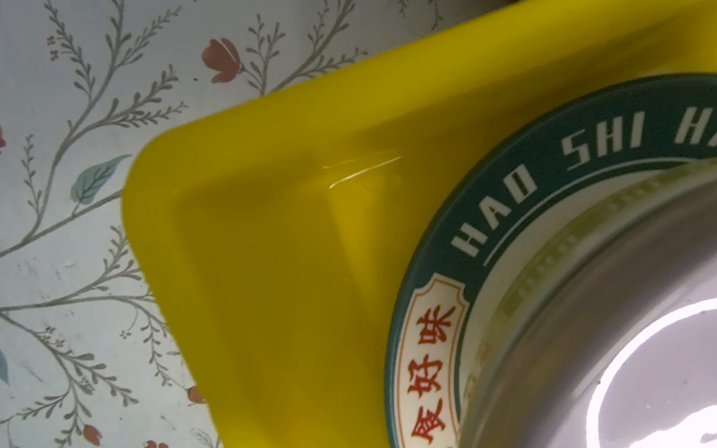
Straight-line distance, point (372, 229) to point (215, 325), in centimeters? around 9.0 centimeters
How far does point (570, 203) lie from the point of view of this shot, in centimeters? around 14.6 centimeters
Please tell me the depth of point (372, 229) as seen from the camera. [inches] around 7.6 inches
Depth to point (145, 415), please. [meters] around 0.238 meters
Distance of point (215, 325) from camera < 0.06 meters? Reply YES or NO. NO
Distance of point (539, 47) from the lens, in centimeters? around 8.9 centimeters
